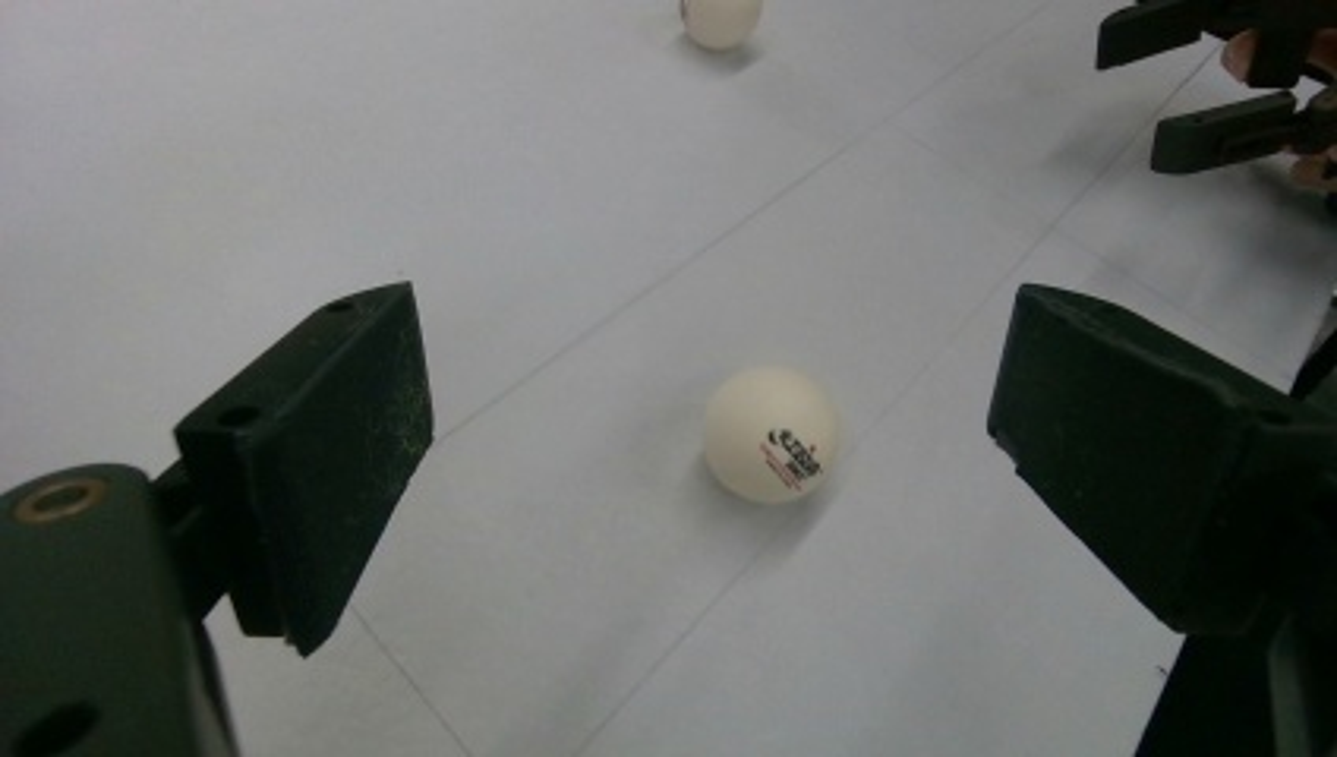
Planning a pinch grasp on the white table tennis ball @ (774, 424): how wide is it? [centimeters] -> 3.6 centimeters
